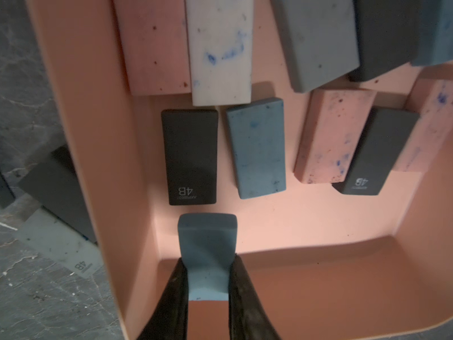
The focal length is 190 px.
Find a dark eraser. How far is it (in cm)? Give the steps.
Position in the image: (190, 126)
Endpoints: (189, 109), (189, 204)
Span in the image = 204 - 109 = 95 px
Physical span ≈ 4.5 cm
Distance = focal length · physical span / span in the image = 190 · 4.5 / 95 = 9.0 cm
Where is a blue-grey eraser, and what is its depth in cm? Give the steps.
Position in the image: (256, 119)
Endpoints: (253, 102), (267, 194)
Span in the image = √((267 - 253)² + (194 - 102)²) = 93 px
Physical span ≈ 4.4 cm
Distance = focal length · physical span / span in the image = 190 · 4.4 / 93 = 9.0 cm
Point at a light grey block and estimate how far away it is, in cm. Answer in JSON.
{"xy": [43, 233], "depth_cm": 9.7}
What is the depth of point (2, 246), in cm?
10.9
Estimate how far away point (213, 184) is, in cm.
9.6
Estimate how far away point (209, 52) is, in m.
0.074
